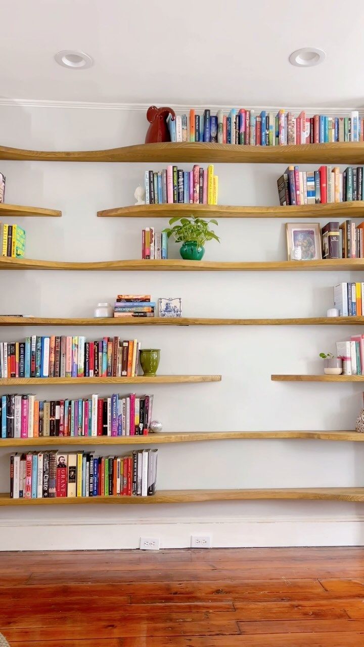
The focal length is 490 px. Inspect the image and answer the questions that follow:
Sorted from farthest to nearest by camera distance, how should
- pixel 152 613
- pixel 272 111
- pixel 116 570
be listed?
pixel 272 111 > pixel 116 570 > pixel 152 613

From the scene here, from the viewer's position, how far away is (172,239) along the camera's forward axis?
3.07 m

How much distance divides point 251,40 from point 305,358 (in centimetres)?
181

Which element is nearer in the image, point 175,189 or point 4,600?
point 4,600

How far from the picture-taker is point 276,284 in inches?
121

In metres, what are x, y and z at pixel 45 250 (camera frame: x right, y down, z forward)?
(-0.86, -0.46, 3.04)

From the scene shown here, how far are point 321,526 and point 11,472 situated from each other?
1865mm

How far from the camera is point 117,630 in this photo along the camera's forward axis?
2031mm

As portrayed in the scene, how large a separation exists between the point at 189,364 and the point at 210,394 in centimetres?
22

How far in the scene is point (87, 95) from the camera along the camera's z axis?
2.99m

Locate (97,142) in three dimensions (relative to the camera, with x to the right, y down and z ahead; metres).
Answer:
(-0.54, -1.15, 3.09)

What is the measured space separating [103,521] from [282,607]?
3.82ft

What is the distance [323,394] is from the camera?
306 centimetres

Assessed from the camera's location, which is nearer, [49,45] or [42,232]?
[49,45]

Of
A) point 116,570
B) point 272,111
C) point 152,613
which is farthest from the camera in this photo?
point 272,111

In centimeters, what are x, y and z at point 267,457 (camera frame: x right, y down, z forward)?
(53, 84, 302)

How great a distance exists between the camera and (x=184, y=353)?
3037 mm

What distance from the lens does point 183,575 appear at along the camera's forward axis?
8.29ft

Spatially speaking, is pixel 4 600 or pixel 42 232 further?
pixel 42 232

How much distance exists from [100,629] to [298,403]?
1.67 m

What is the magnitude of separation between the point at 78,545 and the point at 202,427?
1.01 m

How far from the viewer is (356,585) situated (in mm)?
2422

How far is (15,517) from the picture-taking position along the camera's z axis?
9.51 ft
